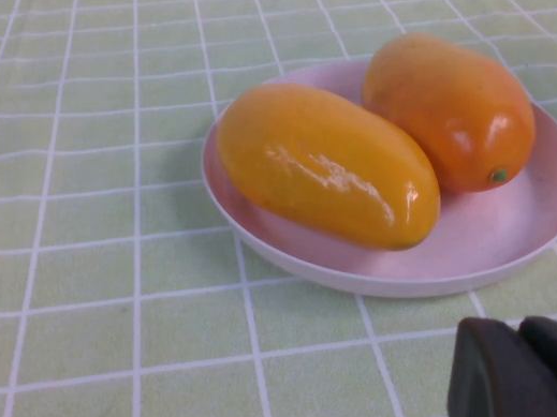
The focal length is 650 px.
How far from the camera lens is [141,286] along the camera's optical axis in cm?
28.5

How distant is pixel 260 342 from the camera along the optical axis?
0.855 ft

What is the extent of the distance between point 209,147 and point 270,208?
0.062m

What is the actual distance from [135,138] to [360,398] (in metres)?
0.207

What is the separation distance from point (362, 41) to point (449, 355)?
0.269 m

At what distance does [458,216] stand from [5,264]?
214 mm

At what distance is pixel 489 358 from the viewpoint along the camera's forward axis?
0.094 meters

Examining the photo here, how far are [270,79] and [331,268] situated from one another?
0.174m

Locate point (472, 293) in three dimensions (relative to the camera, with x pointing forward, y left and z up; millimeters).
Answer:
(278, -82, -36)

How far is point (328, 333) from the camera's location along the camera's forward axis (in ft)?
0.863

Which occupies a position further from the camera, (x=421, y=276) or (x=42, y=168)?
(x=42, y=168)

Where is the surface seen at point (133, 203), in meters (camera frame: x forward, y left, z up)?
(0.329, 0.074, 0.003)

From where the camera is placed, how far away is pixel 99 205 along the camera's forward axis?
1.077 feet

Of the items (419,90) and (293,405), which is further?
(419,90)

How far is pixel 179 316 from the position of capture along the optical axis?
0.891ft

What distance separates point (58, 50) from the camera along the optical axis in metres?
0.457

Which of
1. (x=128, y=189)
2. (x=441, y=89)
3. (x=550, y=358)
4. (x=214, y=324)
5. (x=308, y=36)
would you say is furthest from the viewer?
(x=308, y=36)

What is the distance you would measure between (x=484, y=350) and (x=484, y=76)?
0.738 ft

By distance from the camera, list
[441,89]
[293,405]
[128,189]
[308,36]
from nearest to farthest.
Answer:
1. [293,405]
2. [441,89]
3. [128,189]
4. [308,36]

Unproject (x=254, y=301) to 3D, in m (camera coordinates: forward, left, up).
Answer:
(0.277, 0.010, -0.040)

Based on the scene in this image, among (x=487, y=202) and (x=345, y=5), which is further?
(x=345, y=5)

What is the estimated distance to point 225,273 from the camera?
0.290m

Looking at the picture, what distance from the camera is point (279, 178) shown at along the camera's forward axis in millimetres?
276
